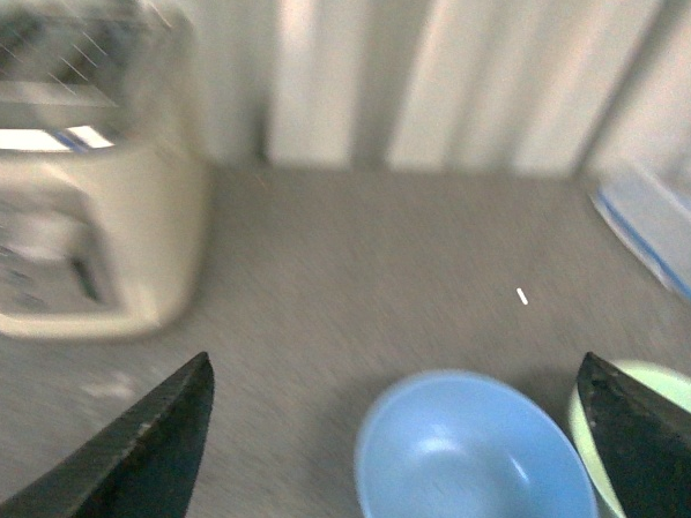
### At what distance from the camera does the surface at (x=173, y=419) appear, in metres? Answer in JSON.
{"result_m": 0.079}

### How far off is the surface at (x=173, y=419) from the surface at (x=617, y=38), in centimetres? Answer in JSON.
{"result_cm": 63.8}

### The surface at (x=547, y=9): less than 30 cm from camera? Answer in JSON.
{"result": false}

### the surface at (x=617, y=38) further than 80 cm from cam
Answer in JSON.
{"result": false}

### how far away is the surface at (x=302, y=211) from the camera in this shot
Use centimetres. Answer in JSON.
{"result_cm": 58.1}

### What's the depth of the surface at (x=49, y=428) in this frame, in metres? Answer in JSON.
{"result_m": 0.337}

